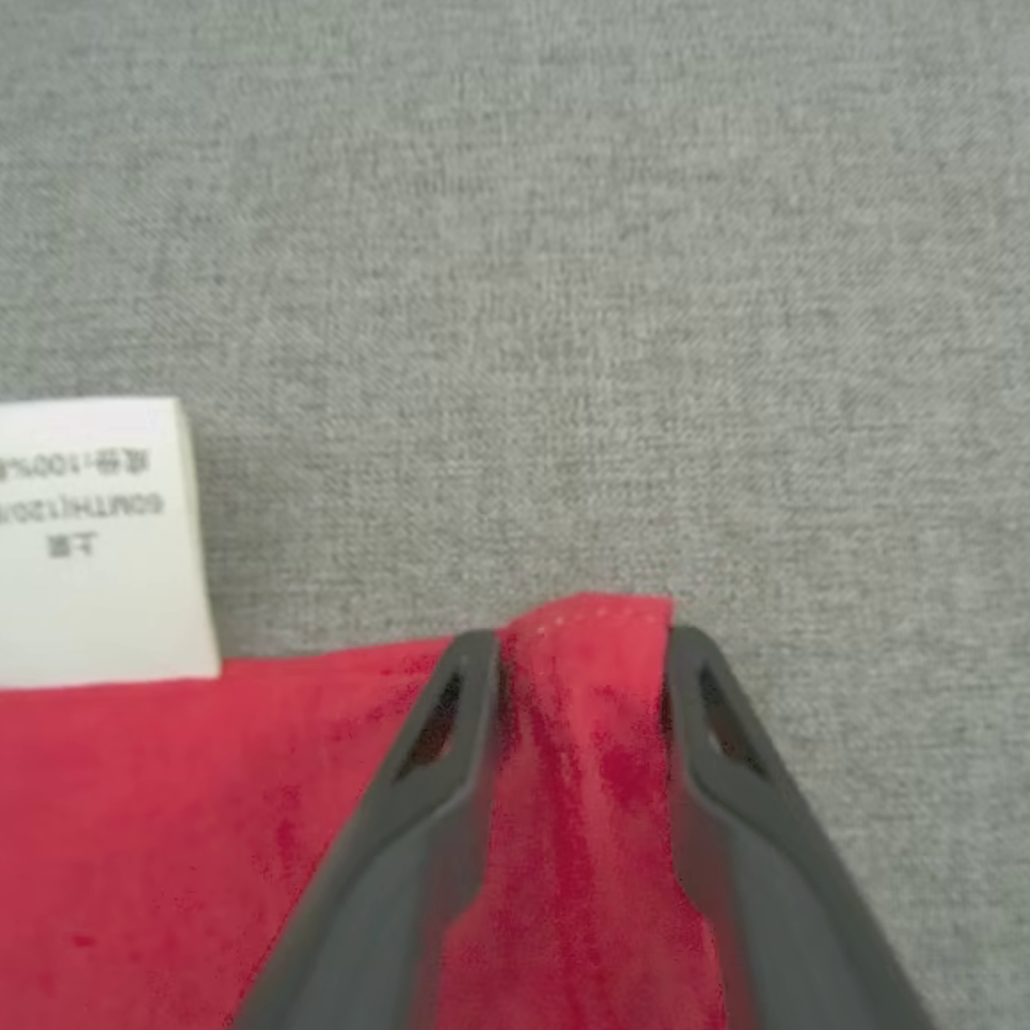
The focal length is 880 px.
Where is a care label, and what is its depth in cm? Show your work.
Position in the image: (73, 466)
Edge pixels: (61, 400), (98, 682)
Size in the image = √((98 - 61)² + (682 - 400)²) = 284 px
Physical size ≈ 3.2 cm
Depth = focal length × physical size / size in the image = 880 × 3.2 / 284 = 9.9 cm
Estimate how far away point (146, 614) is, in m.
0.098
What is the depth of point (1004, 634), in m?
0.111
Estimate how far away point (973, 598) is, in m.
0.112
